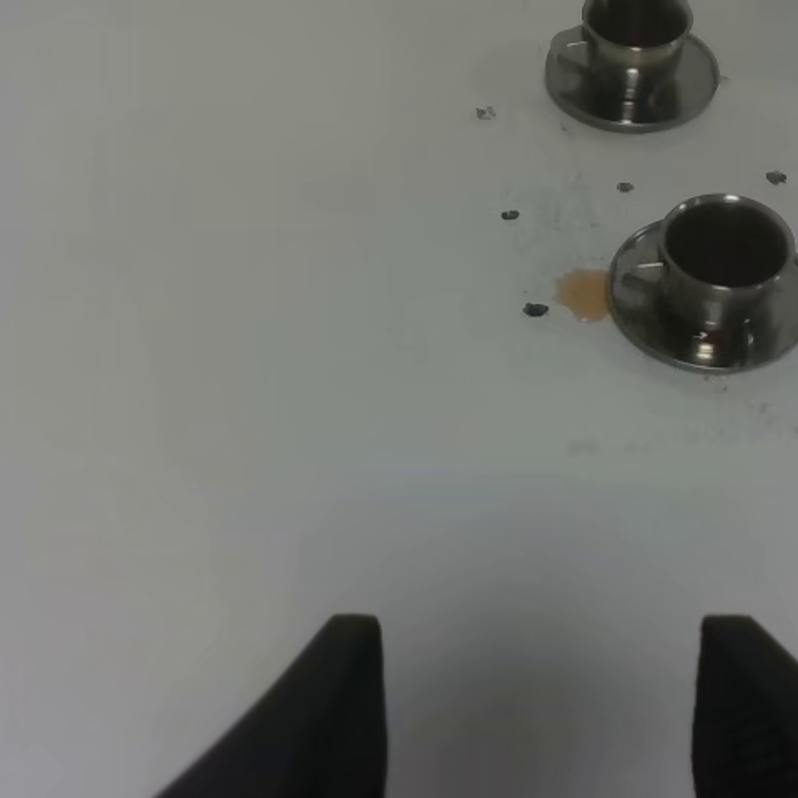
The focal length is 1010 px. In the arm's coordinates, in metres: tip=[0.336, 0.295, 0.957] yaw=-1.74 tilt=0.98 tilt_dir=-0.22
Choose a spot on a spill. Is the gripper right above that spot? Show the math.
Spill: pixel (582, 290)
Spot straight below the gripper: below the image
Offset right in the image ≈ 0.044 m
Offset up in the image ≈ 0.254 m
Image right, in the arm's axes = (cos(yaw), sin(yaw)) = (cos(-1.74), sin(-1.74)) = (-0.168, -0.986)
Image up, in the arm's axes = (-sin(yaw), cos(yaw)) = (0.986, -0.168)
Move = offset right · image right + offset up · image up = 0.044 · (-0.168, -0.986) + 0.254 · (0.986, -0.168) = (0.243, -0.086) m
Goal = tip + move = (0.336, 0.295) + (0.243, -0.086) = (0.579, 0.209) m
Length of the move = √(0.243² + (-0.086)²) = 0.258 m
Lined up (within 0.02 m)? 0.258 ≥ 0.02, so no
